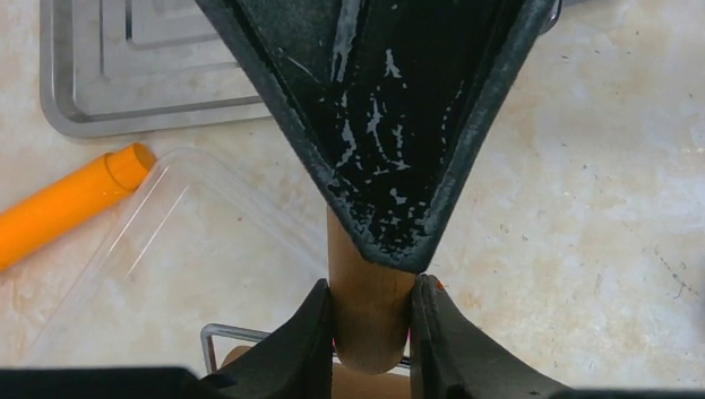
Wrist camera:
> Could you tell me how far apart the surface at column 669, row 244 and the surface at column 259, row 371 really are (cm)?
about 28 cm
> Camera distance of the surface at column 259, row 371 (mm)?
about 77 mm
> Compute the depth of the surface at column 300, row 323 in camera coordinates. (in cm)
about 10 cm
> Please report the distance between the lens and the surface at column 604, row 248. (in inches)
about 11 in
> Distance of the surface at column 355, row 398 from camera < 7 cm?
no
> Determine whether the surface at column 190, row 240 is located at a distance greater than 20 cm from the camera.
yes
